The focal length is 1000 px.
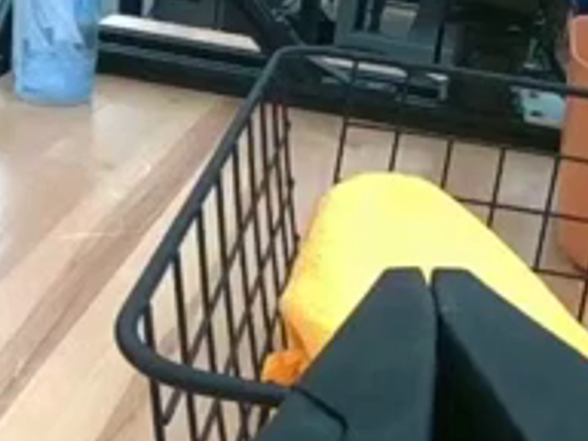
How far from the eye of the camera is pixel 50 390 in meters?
0.401

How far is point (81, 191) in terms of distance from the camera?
0.571m

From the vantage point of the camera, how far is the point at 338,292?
344 millimetres

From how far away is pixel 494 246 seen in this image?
0.395 m

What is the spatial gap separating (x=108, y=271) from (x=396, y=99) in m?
0.314

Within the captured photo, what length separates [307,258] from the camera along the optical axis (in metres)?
0.368

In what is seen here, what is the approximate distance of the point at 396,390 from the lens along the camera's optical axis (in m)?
0.076

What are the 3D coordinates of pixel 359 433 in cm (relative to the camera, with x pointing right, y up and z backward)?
(0.5, -1.4, -7.0)

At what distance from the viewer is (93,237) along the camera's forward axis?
0.521 m

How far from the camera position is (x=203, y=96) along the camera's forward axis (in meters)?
0.750

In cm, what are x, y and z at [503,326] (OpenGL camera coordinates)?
(1.9, -0.9, -8.9)

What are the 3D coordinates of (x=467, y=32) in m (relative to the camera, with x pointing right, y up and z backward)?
(0.129, 0.140, -0.726)

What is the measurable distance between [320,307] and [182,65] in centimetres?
46.1

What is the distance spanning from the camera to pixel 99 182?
0.587 meters
